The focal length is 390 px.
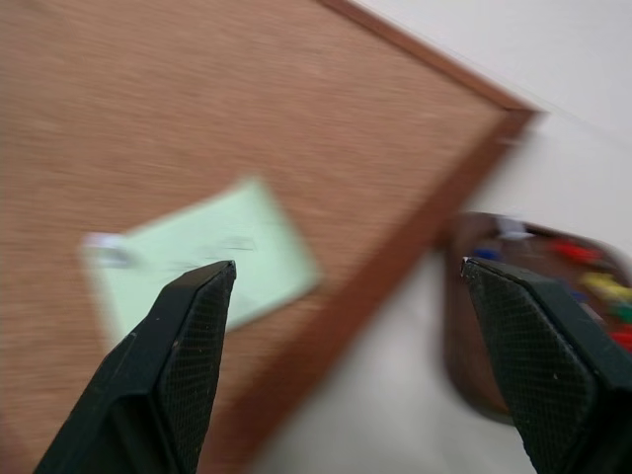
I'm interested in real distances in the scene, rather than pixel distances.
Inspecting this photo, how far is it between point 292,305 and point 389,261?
46 mm

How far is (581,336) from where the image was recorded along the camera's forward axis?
0.07 m

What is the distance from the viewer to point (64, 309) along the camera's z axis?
132mm

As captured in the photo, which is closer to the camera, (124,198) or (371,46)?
(124,198)

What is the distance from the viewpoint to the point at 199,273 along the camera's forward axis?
3.59 inches

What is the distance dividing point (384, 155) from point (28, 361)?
16.9 centimetres

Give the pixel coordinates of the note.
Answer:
[202, 260]

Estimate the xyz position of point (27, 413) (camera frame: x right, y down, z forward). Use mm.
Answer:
(-85, 53, 115)

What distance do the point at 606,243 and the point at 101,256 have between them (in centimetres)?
23.7

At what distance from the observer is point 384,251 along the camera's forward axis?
16.5 centimetres

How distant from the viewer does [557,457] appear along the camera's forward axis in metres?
0.07

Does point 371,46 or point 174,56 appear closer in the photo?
point 174,56

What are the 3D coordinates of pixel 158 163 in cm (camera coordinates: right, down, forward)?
(-6.8, -3.3, 17.2)

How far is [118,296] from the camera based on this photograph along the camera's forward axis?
137 mm

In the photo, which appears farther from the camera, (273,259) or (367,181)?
(367,181)

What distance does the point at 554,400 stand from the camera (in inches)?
2.65

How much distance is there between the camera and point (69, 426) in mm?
55

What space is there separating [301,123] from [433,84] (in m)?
0.10

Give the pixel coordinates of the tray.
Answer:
(464, 325)
